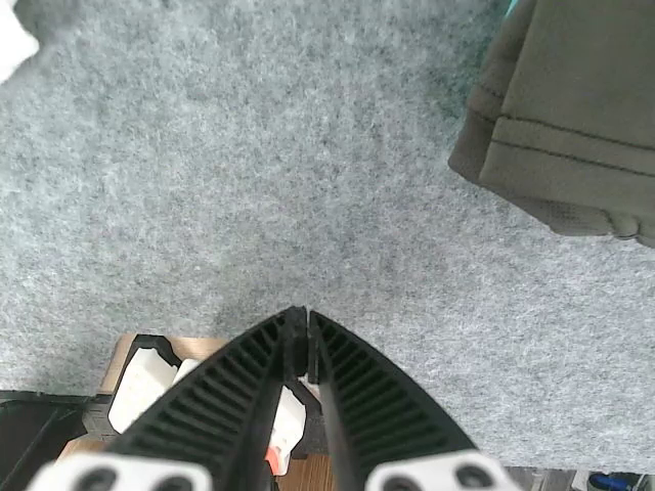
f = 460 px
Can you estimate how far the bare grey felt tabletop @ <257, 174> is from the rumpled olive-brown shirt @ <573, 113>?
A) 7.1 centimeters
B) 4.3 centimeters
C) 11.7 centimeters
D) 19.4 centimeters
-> C) 11.7 centimeters
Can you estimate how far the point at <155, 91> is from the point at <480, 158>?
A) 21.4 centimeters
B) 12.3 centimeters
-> B) 12.3 centimeters
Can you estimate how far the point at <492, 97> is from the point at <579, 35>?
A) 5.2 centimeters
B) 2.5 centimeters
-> B) 2.5 centimeters
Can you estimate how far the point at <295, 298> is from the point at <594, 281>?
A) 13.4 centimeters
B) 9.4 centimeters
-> A) 13.4 centimeters
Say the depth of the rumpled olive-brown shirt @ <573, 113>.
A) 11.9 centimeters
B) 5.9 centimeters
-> A) 11.9 centimeters
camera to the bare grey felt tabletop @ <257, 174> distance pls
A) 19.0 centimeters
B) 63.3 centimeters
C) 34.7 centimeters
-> A) 19.0 centimeters
